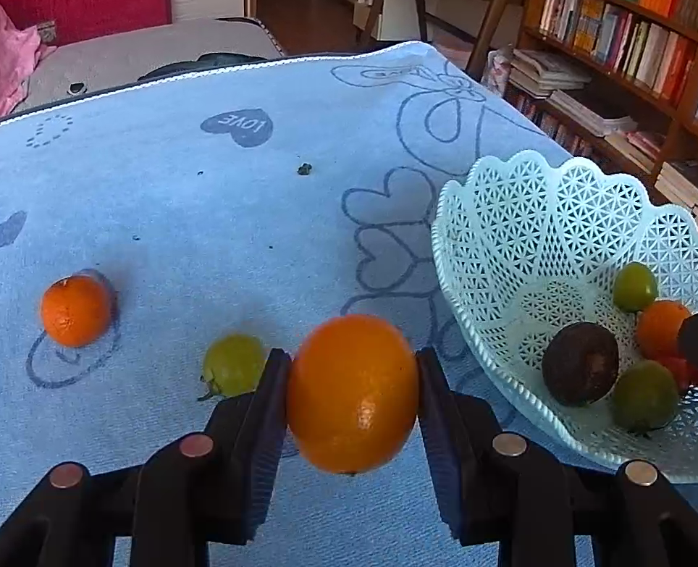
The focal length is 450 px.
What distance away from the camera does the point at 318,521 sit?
16.4 cm

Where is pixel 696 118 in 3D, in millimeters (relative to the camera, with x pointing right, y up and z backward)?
(1050, 470, -968)

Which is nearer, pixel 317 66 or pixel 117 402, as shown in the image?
pixel 117 402

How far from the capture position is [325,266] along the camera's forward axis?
0.855ft

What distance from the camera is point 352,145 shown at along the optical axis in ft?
1.137

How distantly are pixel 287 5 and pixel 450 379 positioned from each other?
14.804 feet

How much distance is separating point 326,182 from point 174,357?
0.167 m

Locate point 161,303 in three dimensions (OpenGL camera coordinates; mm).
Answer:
(-104, -13, -232)

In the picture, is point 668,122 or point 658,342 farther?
point 668,122

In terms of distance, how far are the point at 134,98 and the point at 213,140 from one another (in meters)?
0.157

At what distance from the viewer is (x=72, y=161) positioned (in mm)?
322

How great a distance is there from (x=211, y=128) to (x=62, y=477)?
0.354 metres

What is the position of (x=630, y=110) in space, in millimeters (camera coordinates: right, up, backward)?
(1073, 635, -1355)

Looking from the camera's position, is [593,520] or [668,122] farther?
[668,122]

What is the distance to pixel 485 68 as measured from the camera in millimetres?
1740

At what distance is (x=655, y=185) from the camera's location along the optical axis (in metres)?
1.136

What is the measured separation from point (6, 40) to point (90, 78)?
0.564 meters

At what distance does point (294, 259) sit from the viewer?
263 mm

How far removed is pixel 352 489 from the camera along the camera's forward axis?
6.89 inches

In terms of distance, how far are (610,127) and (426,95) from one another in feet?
4.166

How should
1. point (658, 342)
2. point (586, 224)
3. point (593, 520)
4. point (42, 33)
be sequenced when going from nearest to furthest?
1. point (593, 520)
2. point (658, 342)
3. point (586, 224)
4. point (42, 33)

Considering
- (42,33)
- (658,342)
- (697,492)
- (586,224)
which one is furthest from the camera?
(42,33)

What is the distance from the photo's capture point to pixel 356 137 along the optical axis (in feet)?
1.160
